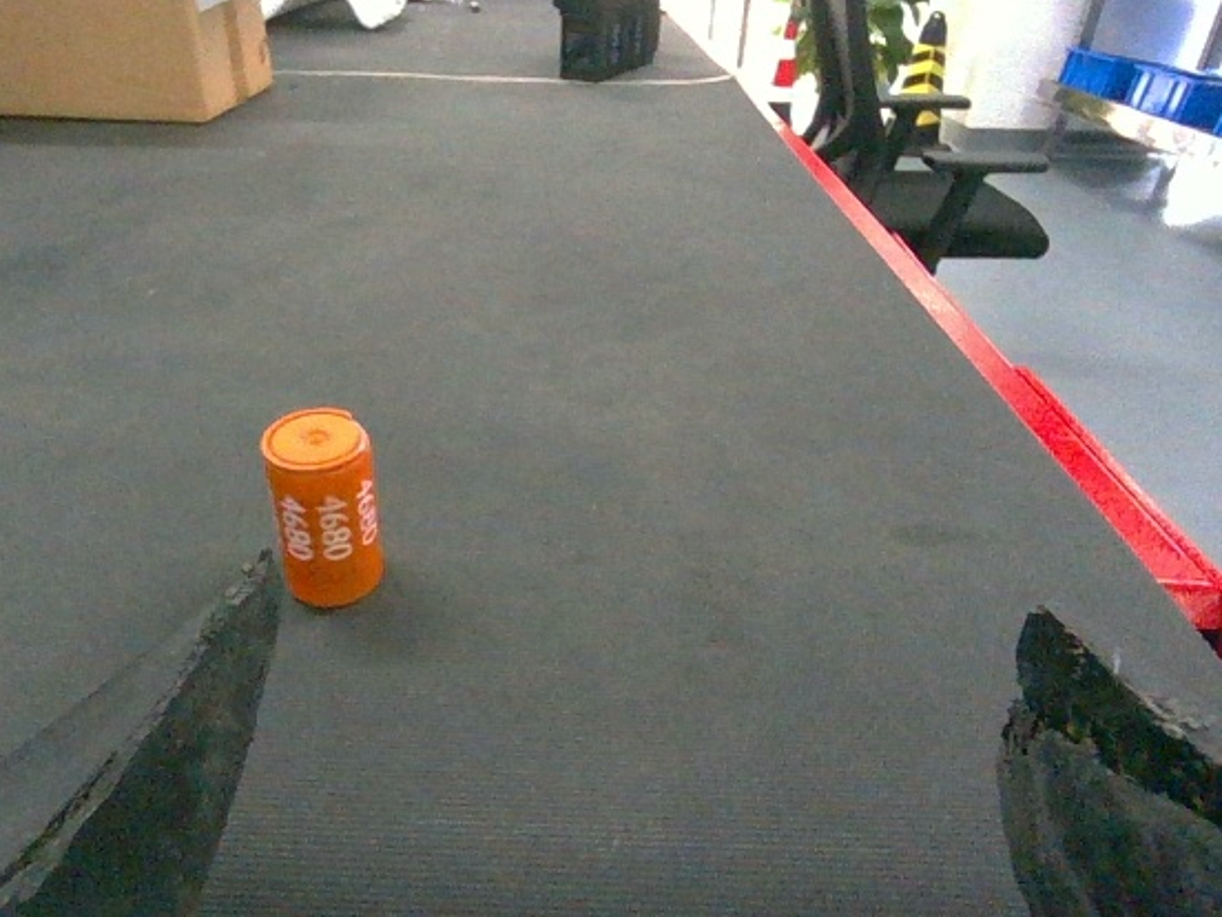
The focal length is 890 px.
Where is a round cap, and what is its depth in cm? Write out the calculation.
Pixel: (315, 439)
Opposite edges: (262, 438), (361, 438)
Apparent size = 361 - 262 = 99 px
True size ≈ 4.2 cm
Distance = focal length · true size / apparent size = 890 · 4.2 / 99 = 37.8 cm
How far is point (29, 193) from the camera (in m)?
0.900
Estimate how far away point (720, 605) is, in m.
0.411
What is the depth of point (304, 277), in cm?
73.7
